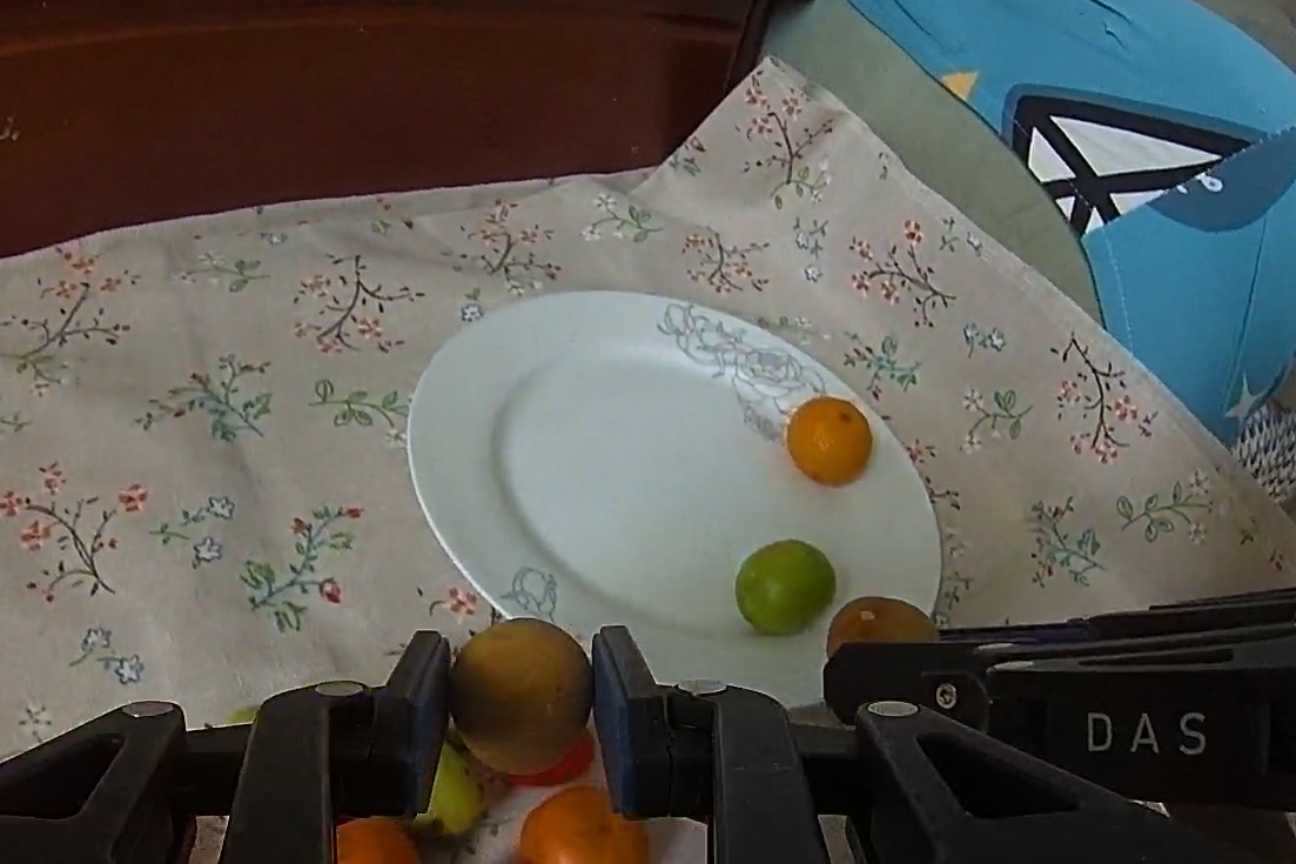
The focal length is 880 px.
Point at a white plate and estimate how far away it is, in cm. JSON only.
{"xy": [601, 462], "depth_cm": 32.2}
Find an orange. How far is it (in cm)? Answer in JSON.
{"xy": [575, 839], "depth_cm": 19.6}
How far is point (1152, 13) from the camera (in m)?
0.26
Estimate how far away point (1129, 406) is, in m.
0.30
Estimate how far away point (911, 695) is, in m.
0.16
